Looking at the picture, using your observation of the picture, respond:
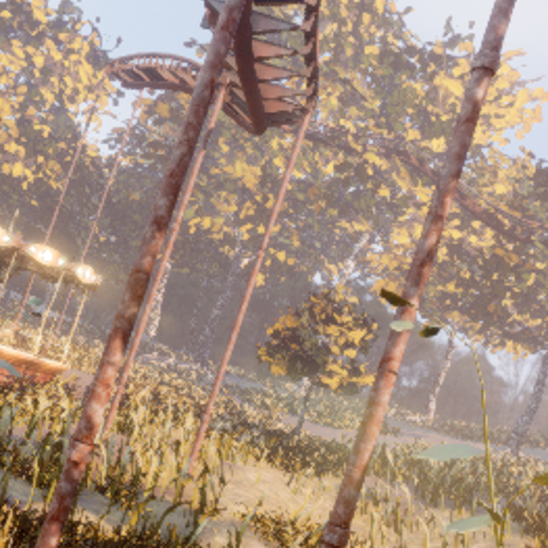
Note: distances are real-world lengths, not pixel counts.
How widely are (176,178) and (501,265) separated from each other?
39.4 m

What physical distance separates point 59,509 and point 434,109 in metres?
58.5

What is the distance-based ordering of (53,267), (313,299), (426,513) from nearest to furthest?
(426,513), (53,267), (313,299)

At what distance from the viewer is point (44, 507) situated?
826 cm

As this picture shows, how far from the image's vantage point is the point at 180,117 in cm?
5915

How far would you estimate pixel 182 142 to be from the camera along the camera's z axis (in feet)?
17.2

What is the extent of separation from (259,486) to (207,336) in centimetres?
5160

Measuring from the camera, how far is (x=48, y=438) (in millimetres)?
10118

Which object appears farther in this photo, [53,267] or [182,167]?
[53,267]

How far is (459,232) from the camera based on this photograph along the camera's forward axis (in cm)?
5516

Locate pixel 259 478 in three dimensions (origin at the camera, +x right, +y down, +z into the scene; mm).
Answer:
(-413, 4952, 15697)

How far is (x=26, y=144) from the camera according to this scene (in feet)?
244

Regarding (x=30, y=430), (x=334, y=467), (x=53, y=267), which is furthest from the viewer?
(x=53, y=267)

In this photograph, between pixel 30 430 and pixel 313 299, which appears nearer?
pixel 30 430

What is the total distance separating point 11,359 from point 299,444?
1083 centimetres

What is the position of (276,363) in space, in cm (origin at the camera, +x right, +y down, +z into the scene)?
(-6, 433, 3134)

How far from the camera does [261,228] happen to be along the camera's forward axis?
6232 centimetres

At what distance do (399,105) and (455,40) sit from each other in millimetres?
14498

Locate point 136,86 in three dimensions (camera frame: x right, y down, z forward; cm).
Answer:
(-664, -866, 3170)

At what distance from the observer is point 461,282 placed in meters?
45.8

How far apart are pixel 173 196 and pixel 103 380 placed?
1517 millimetres

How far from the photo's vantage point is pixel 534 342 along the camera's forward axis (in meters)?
48.9
